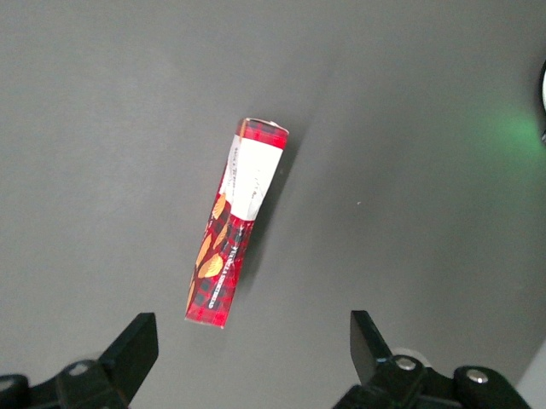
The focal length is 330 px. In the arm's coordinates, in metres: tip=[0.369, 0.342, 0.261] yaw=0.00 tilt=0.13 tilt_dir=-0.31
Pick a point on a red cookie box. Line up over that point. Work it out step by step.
Red cookie box: at (236, 222)
Where the gripper would land: (241, 231)
Offset right in the picture ≈ -0.004 m
Offset up in the picture ≈ 0.007 m
Picture right, in the arm's axes = (cos(yaw), sin(yaw)) = (cos(0.00), sin(0.00)) = (1.000, 0.000)
Picture up, in the arm's axes = (-sin(yaw), cos(yaw)) = (0.000, 1.000)
Move = offset right · picture right + offset up · picture up = -0.004 · (1.000, 0.000) + 0.007 · (0.000, 1.000) = (-0.004, 0.007) m
Target = tip + move = (0.369, 0.342) + (-0.004, 0.007) = (0.365, 0.349) m
Length of the move = √((-0.004)² + 0.007²) = 0.008 m
Lined up before the move (within 0.02 m)? 0.008 < 0.02, so yes
